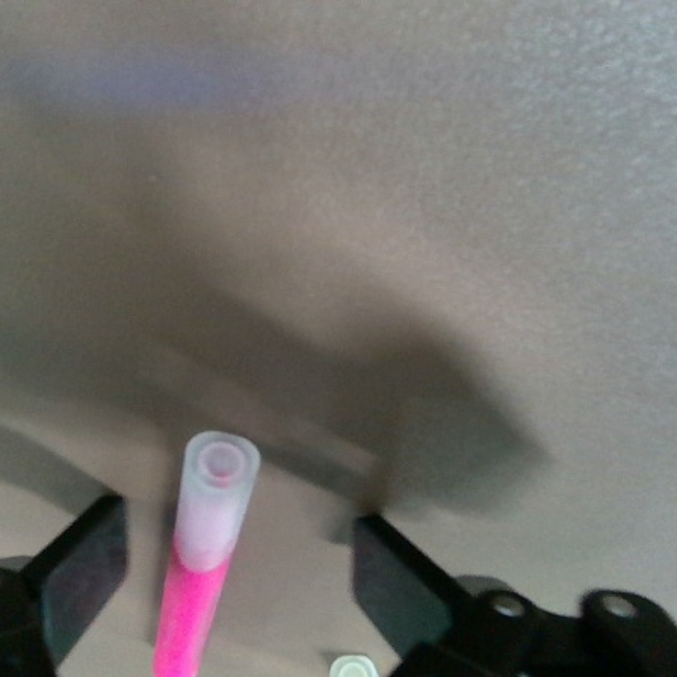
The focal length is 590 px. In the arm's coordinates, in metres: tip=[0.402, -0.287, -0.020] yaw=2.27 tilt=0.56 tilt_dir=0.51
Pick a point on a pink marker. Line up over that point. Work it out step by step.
Pink marker: at (200, 571)
Going straight down, the gripper lands at: (243, 542)
Gap right in the image ≈ -0.006 m
Gap up in the image ≈ 0.014 m, ignoring height (the point only appears below the landing spot because of the viewpoint)
Image right, in the arm's axes = (cos(yaw), sin(yaw)) = (cos(2.27), sin(2.27)) = (-0.644, 0.765)
Image up, in the arm's axes = (-sin(yaw), cos(yaw)) = (-0.765, -0.644)
Move = gap right × image right + gap up × image up = -0.006 × (-0.644, 0.765) + 0.014 × (-0.765, -0.644) = (-0.007, -0.014) m
Target = tip + move = (0.402, -0.287) + (-0.007, -0.014) = (0.395, -0.301) m
Length of the move = √((-0.007)² + (-0.014)²) = 0.016 m
Lined up before the move (within 0.02 m)? 0.016 < 0.02, so yes
